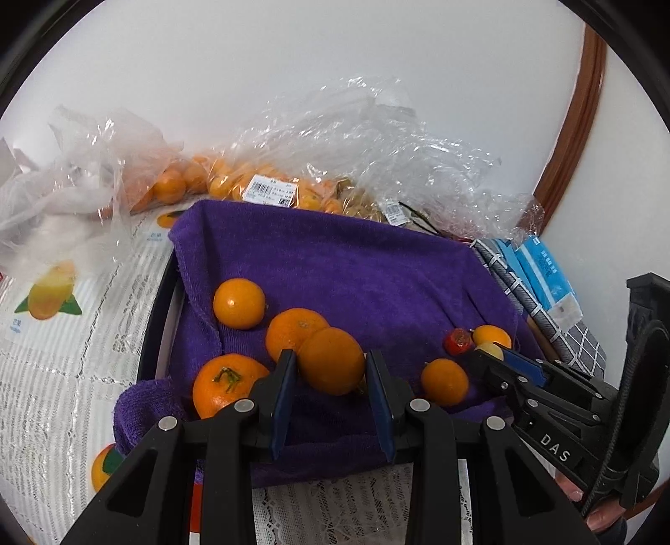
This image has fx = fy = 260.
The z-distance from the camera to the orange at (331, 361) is 10.9 cm.
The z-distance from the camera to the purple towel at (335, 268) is 23.9 cm.
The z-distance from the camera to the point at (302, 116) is 29.5 cm.
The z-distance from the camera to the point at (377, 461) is 11.0 cm.
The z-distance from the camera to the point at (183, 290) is 15.7 cm.
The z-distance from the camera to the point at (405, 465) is 12.9 cm.
